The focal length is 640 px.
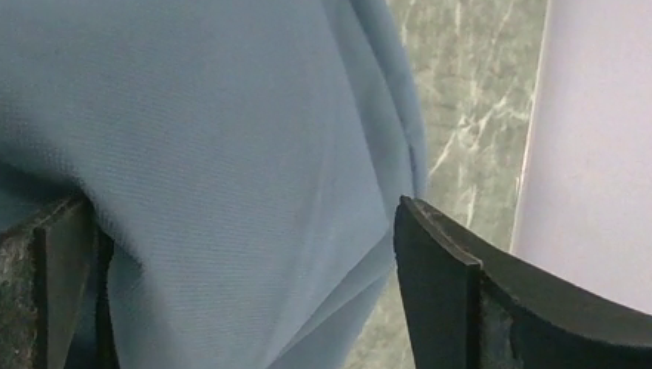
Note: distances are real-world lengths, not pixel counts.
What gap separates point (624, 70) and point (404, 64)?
319 millimetres

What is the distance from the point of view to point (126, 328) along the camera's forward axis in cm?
16.8

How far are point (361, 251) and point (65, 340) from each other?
0.518ft

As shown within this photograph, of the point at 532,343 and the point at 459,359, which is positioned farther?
the point at 459,359

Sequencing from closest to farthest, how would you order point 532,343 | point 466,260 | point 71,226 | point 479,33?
point 532,343 → point 466,260 → point 71,226 → point 479,33

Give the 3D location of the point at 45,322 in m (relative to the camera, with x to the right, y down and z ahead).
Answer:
(-0.051, 0.025, 0.115)

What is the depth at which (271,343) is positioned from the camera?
0.204 metres

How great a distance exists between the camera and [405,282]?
13.9cm

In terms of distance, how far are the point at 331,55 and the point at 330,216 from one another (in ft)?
0.188

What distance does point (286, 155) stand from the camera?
0.201m

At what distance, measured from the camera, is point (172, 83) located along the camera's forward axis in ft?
0.553

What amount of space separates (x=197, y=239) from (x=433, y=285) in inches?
3.11

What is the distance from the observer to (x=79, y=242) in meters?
0.135

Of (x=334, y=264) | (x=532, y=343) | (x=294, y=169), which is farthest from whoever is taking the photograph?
(x=334, y=264)

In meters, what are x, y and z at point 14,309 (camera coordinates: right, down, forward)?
(-0.051, 0.020, 0.102)

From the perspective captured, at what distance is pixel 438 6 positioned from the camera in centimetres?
42.9

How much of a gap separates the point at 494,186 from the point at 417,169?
7.71 inches

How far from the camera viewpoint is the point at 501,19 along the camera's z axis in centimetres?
48.2

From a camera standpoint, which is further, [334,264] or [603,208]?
[603,208]

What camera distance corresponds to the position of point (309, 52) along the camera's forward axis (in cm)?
21.2

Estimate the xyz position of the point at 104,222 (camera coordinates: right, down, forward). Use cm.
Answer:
(-5.5, 0.9, 15.6)

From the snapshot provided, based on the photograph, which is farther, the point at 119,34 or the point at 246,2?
the point at 246,2

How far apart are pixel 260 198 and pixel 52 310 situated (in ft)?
0.270
